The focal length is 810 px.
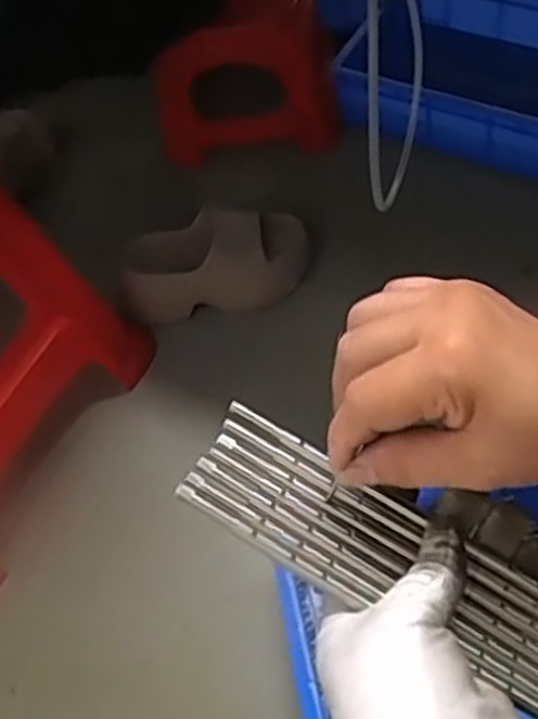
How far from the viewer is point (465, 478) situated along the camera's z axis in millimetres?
310

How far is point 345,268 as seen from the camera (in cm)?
101.7

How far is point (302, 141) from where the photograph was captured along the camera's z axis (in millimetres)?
1150

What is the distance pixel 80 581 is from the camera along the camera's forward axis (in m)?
0.907

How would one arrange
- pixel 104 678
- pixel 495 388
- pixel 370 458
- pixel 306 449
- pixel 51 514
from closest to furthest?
pixel 495 388
pixel 370 458
pixel 306 449
pixel 104 678
pixel 51 514

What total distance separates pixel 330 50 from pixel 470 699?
1.036 m

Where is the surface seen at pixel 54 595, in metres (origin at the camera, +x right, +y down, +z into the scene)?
(-0.217, 0.240, 0.906)

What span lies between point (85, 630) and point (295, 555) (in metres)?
0.602

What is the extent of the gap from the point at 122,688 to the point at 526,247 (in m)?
0.658

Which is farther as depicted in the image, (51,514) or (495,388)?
(51,514)

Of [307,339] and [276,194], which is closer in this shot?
[307,339]

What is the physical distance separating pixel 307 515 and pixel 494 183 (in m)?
0.754

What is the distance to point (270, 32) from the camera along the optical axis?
111.7 centimetres

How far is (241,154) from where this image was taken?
1.161m

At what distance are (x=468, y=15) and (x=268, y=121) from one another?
16.28 inches

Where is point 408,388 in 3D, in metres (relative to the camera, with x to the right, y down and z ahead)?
(0.052, 0.010, 0.297)

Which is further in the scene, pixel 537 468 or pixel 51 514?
pixel 51 514

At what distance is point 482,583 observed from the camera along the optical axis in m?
0.359

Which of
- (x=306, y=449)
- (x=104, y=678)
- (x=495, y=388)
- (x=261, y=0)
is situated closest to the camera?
(x=495, y=388)

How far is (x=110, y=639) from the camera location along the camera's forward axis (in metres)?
0.872

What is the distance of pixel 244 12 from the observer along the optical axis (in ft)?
3.619

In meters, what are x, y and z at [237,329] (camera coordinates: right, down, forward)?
(-0.037, -0.039, 1.017)

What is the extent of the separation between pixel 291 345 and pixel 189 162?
36.2 cm
